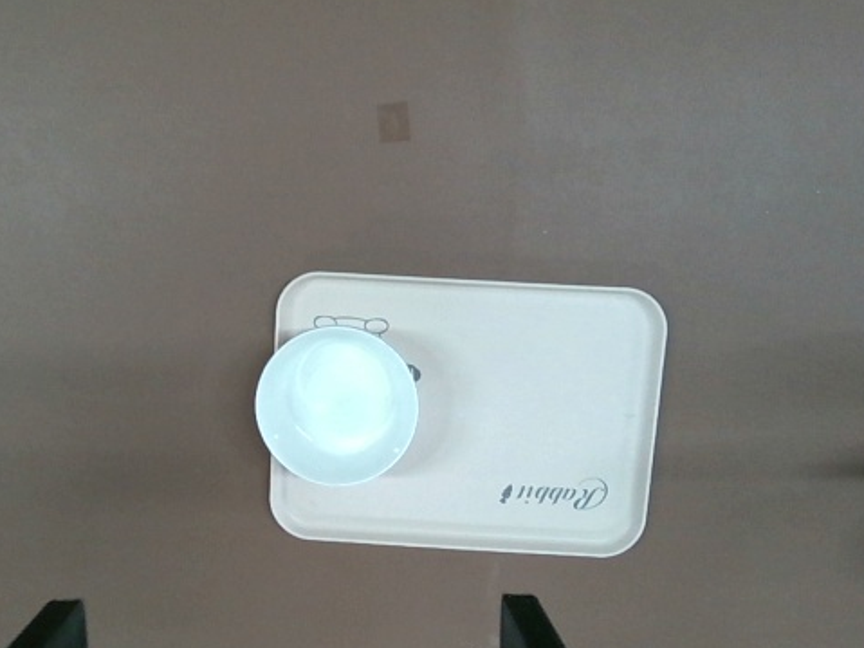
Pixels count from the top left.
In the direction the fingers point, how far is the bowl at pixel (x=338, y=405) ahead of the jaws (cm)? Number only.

38.4

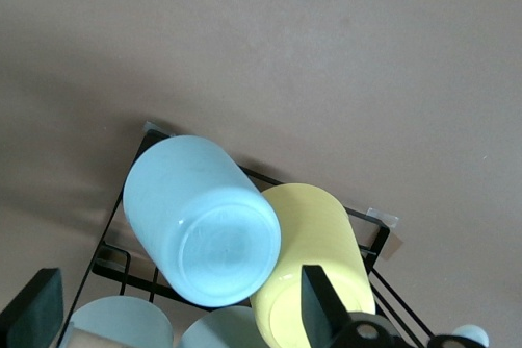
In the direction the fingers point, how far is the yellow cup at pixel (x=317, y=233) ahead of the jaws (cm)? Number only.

6.1

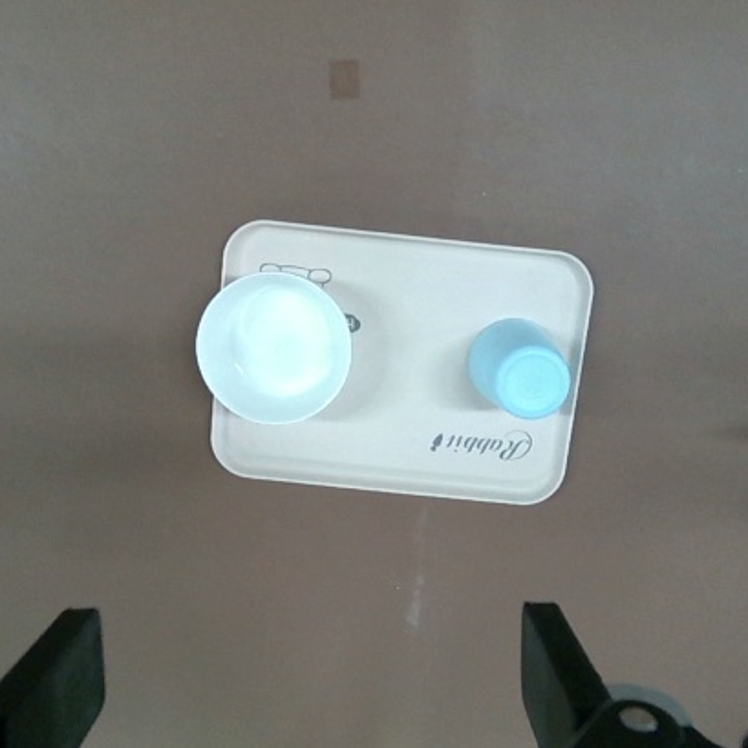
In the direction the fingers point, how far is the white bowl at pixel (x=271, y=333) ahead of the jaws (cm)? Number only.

41.9

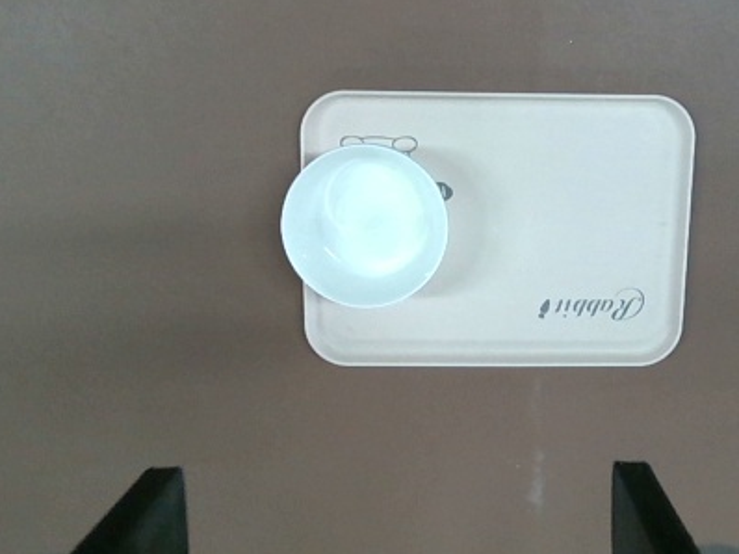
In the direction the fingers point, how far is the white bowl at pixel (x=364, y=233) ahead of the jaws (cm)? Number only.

39.0

